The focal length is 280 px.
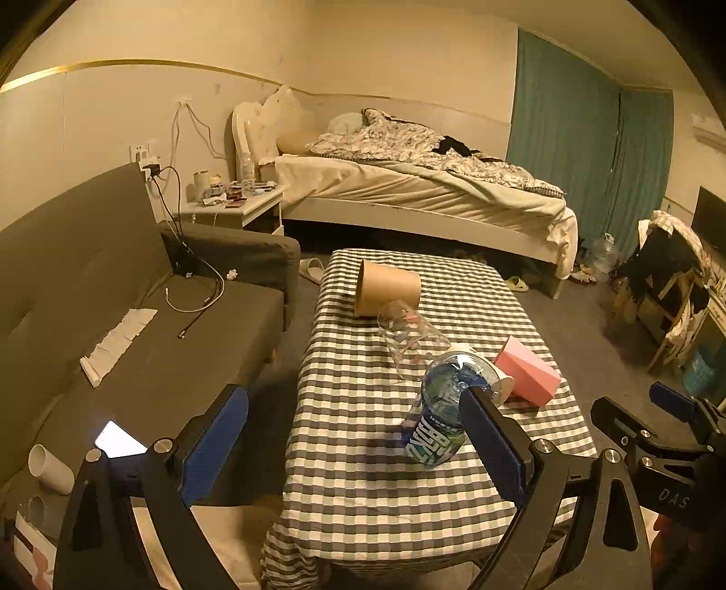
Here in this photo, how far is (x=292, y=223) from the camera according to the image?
5.758ft

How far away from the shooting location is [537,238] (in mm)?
1346

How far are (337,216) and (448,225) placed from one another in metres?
0.619

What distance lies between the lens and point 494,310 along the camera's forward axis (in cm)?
48.2

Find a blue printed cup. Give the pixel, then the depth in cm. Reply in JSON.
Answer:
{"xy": [443, 409], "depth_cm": 20.5}

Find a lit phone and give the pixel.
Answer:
(118, 445)

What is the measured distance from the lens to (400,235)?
1.806 metres

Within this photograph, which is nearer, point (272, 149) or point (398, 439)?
point (398, 439)

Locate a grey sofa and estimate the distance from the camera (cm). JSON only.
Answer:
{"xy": [136, 341], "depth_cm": 60.0}

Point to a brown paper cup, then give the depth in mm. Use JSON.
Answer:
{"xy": [386, 288], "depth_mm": 391}

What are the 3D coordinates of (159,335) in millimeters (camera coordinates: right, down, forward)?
(-529, 67, 631)

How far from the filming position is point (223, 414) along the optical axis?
8.8 cm

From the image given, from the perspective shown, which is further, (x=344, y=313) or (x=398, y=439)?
(x=344, y=313)

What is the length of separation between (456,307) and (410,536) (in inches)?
15.07

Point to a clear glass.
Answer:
(411, 338)

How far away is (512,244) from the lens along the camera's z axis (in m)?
1.407

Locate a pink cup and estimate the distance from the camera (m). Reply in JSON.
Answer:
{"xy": [527, 372], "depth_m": 0.294}

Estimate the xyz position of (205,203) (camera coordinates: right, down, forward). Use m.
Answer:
(-0.630, -0.460, 1.015)

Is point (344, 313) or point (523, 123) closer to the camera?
point (344, 313)

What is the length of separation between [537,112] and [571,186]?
0.966m

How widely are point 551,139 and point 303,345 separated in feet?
10.892

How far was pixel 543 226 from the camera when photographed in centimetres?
129.8

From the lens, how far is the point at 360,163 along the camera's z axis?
1388mm
